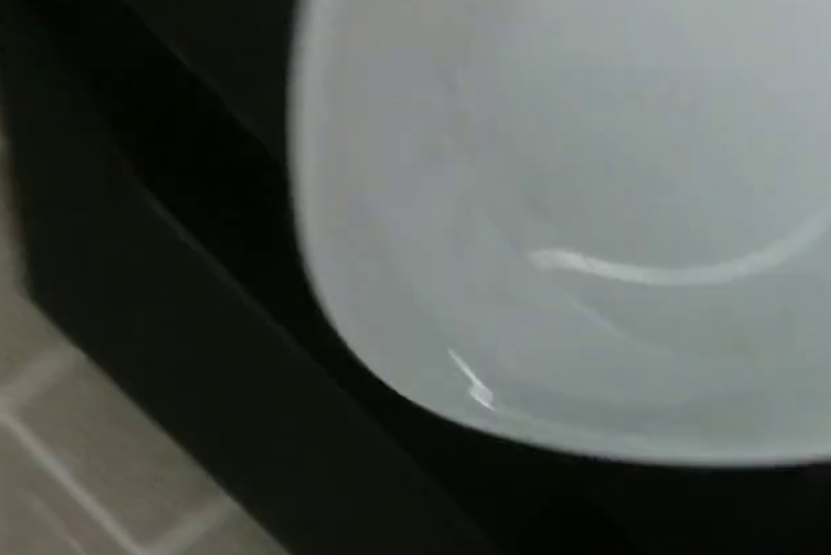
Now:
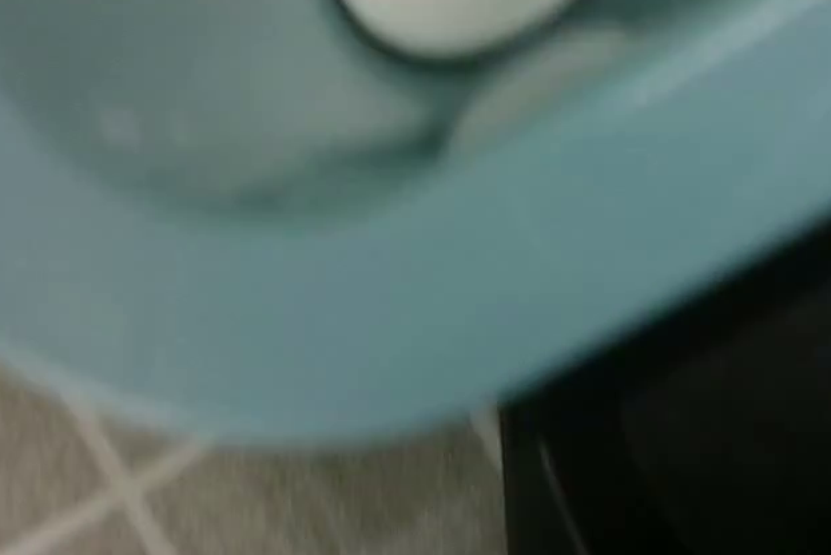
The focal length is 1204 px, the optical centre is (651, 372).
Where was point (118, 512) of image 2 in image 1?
out of view
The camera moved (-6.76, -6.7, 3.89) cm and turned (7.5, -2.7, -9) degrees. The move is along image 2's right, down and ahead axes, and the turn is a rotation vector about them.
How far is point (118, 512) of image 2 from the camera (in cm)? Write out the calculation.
Same point in image 1: out of view, so can't triangulate
Depth: about 16.3 cm
